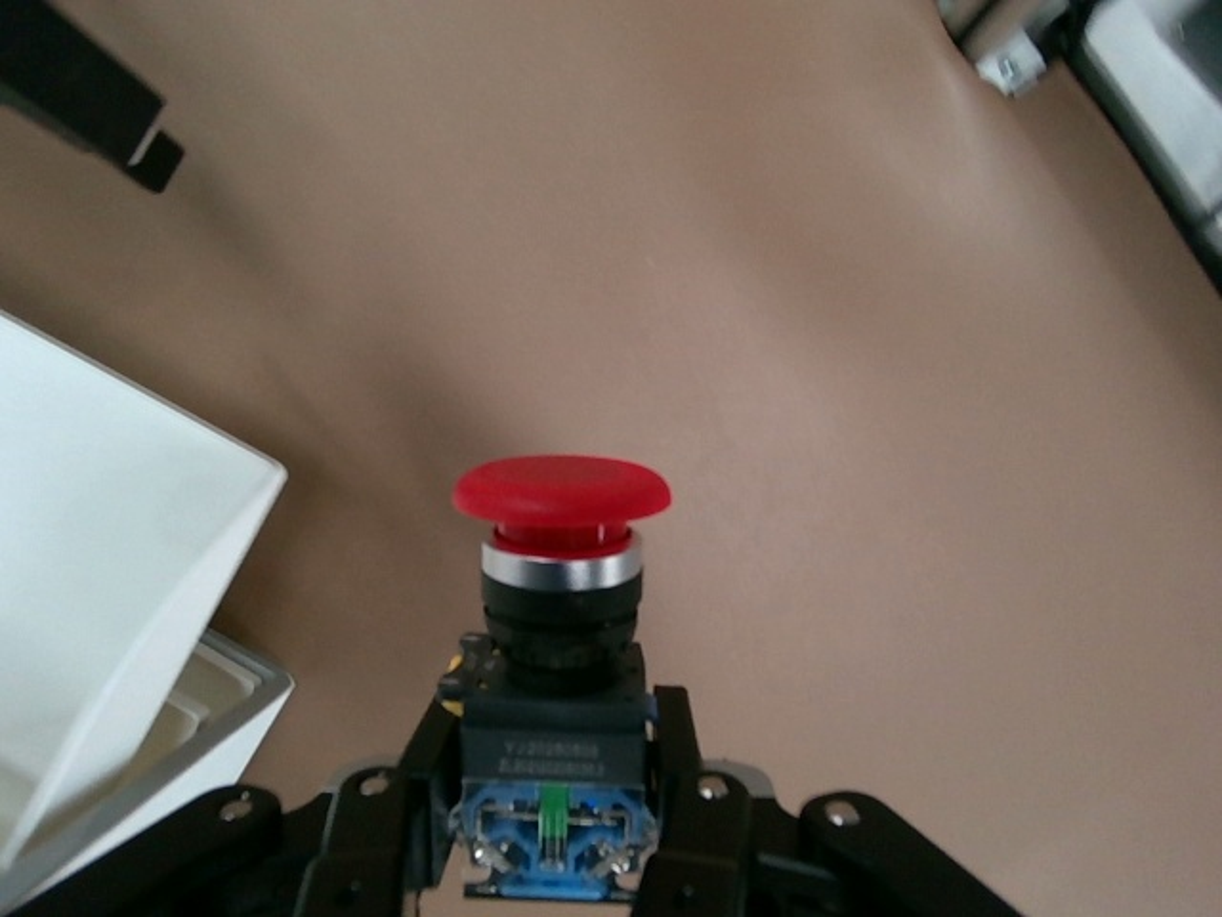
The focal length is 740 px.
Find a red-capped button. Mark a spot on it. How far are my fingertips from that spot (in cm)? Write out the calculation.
Where the fingertips would meet: pixel (567, 730), depth ≈ 16.4 cm
Red-capped button: pixel (554, 505), depth ≈ 12.6 cm
Ahead = object depth - fingertip depth = 12.6 - 16.4 = -3.8 cm
Right of the fingertips ≈ 0.0 cm
Down from the fingertips ≈ -5.2 cm
Distance = √(ahead² + right² + down²) = √((-3.8)² + 0.0² + (-5.2)²) = 6.4 cm
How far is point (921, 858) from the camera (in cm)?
9.9
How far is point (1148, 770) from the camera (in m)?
0.46
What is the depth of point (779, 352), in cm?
44.9
